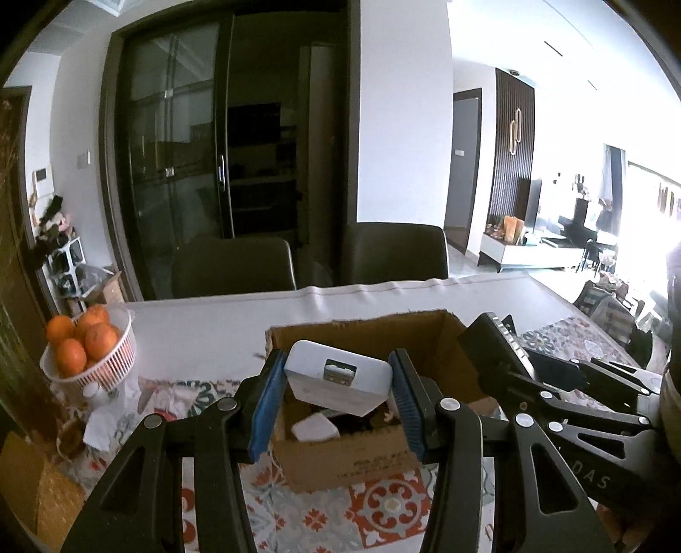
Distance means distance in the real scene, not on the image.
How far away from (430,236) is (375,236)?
0.671 feet

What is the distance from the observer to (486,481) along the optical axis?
9.15 inches

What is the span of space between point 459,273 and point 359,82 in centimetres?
209.9

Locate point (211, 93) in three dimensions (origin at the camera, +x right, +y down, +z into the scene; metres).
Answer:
(-0.698, -1.084, 1.023)

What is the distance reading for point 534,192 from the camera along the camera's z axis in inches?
91.34

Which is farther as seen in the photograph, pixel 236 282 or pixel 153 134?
pixel 153 134

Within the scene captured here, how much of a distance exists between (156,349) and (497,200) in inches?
120.85

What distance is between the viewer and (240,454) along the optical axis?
6.1 cm

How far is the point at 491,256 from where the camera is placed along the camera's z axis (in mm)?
2417

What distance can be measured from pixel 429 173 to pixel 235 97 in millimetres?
1266

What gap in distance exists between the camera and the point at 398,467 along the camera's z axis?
24.2 centimetres

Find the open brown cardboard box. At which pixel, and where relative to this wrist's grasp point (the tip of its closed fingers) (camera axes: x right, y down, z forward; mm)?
(353, 455), offset (14, 110, 63)

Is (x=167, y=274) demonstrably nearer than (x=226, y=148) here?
No

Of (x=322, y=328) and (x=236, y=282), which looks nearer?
(x=322, y=328)

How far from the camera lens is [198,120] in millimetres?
1087

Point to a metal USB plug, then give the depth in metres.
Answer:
[339, 377], 0.107 metres

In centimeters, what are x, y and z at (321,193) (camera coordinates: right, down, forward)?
(-9.8, -59.6, 155.8)

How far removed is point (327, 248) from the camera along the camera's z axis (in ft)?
5.696

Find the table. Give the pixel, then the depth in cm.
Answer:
[221,336], 49.7 cm

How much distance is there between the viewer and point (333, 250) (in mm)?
1745
